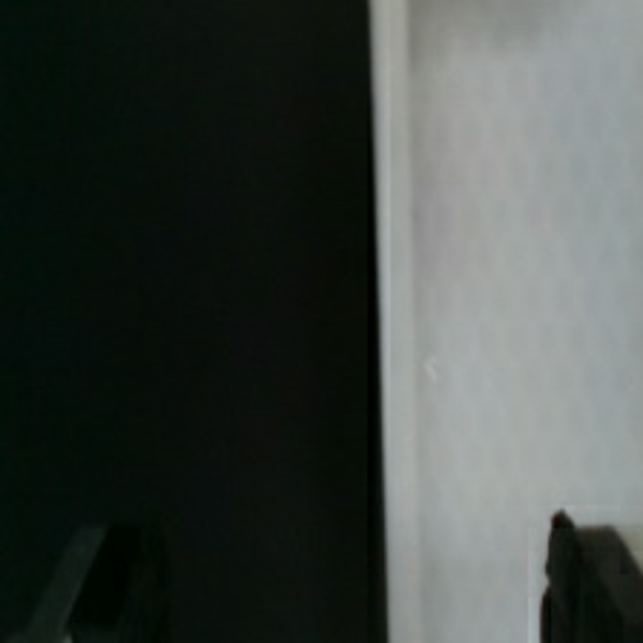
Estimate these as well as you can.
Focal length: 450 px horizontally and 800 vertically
depth at the black table at (173, 288): 0.120 m
pixel (477, 139) distance from lens: 0.103 m
which nearer pixel (480, 248) vs pixel (208, 607): pixel (480, 248)
sensor-to-pixel (216, 354) distance: 0.120 m
range to pixel (225, 489): 0.125 m
